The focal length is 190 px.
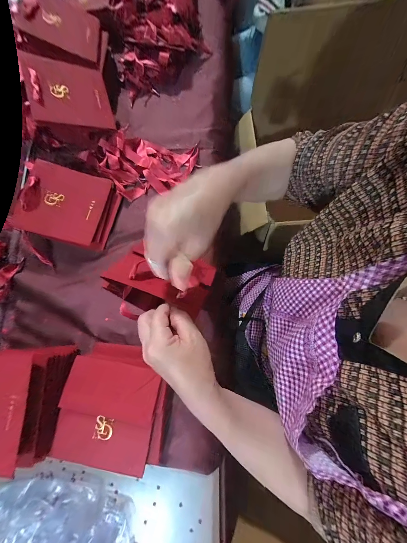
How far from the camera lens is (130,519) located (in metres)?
0.28

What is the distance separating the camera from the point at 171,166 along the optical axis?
0.43 metres

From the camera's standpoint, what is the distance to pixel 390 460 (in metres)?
0.14

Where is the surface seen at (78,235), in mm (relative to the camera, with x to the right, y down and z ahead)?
(-245, -70, 379)

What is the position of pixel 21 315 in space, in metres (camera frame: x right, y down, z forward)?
(-0.349, 0.085, 0.370)

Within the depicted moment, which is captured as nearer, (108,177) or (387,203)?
(387,203)

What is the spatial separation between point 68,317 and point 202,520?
1.258ft

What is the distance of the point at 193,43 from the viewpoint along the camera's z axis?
48.2cm

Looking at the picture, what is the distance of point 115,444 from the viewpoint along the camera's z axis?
0.28 m

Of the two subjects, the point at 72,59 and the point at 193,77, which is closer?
the point at 72,59

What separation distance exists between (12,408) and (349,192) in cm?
48.7

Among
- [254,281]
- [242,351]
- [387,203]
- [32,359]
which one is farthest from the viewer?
[254,281]

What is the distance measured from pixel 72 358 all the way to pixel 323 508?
0.37 metres

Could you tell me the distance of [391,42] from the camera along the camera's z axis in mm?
677

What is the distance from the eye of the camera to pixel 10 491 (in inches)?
11.77

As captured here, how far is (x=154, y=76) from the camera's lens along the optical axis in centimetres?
47.3

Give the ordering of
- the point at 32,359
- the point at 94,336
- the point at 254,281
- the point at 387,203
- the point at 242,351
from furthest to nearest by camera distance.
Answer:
the point at 254,281
the point at 242,351
the point at 94,336
the point at 32,359
the point at 387,203

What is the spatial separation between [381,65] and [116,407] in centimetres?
143.7

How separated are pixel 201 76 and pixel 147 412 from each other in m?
0.77

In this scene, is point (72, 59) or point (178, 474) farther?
point (72, 59)

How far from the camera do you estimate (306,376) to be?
21.7cm

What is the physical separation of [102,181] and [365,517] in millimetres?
580

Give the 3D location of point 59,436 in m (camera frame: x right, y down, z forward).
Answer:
(-0.206, 0.236, 0.276)
